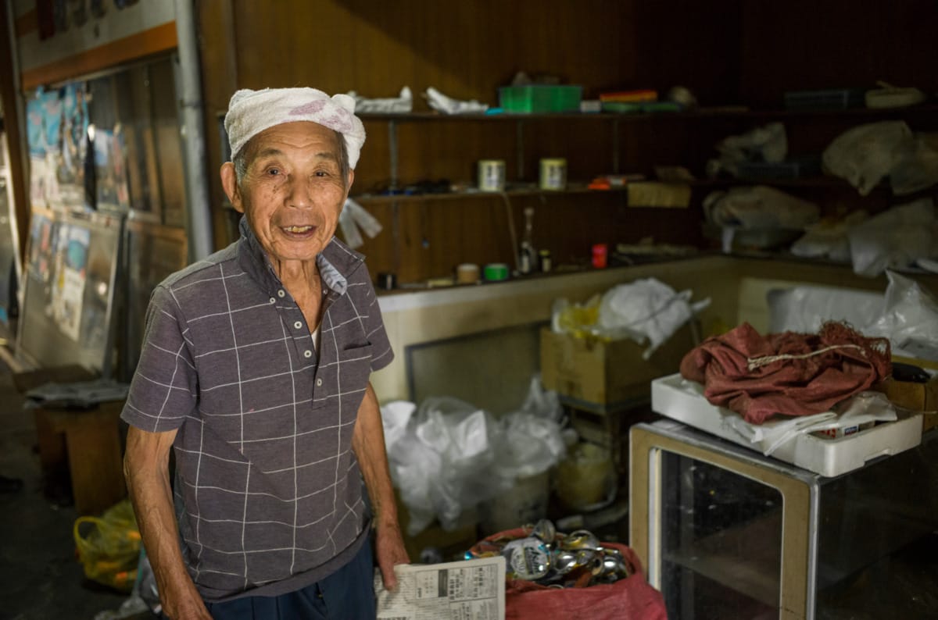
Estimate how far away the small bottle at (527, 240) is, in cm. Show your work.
Edge pixels: (530, 206), (527, 274)
Real size ≈ 35.1 cm
Apparent size = √((530 - 527)² + (274 - 206)²) = 68 px
Focal length ≈ 840 px
Depth = focal length × real size / apparent size = 840 × 35.1 / 68 = 433.6 cm
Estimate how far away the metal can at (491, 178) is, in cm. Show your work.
Edge pixels: (491, 159), (491, 192)
Real size ≈ 16.0 cm
Apparent size = 192 - 159 = 33 px
Depth = focal length × real size / apparent size = 840 × 16.0 / 33 = 407.3 cm
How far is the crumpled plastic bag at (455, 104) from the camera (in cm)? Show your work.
Edge pixels: (424, 93), (485, 111)
Real size ≈ 29.2 cm
Apparent size = √((485 - 424)² + (111 - 93)²) = 64 px
Depth = focal length × real size / apparent size = 840 × 29.2 / 64 = 383.2 cm
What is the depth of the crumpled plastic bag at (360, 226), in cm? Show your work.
Edge pixels: (345, 200), (375, 237)
Real size ≈ 21.1 cm
Apparent size = √((375 - 345)² + (237 - 200)²) = 48 px
Depth = focal length × real size / apparent size = 840 × 21.1 / 48 = 369.2 cm
